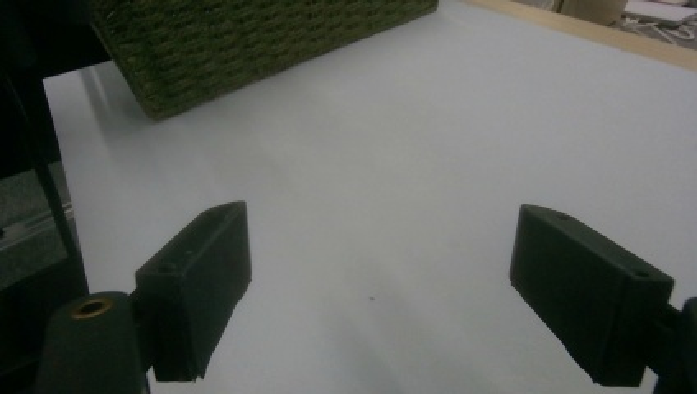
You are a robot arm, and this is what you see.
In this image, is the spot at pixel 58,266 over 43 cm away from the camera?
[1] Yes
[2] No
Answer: [2]
